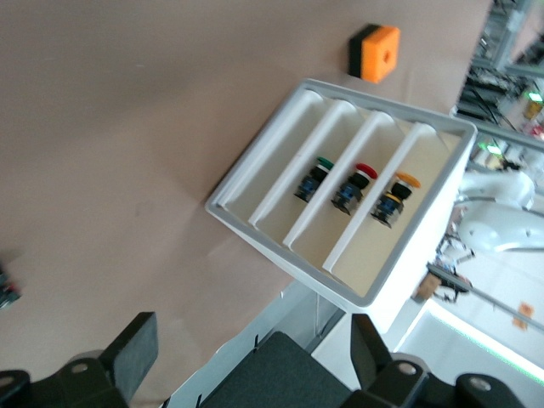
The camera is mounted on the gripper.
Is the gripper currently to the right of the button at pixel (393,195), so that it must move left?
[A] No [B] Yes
[A]
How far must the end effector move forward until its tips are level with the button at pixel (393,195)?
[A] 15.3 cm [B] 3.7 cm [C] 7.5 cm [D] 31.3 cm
[D]
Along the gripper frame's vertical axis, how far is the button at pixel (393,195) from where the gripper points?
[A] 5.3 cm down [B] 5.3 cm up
[B]
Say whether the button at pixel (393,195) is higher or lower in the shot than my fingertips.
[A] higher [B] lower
[A]
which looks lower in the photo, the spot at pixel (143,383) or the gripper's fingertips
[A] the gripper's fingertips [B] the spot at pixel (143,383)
[B]
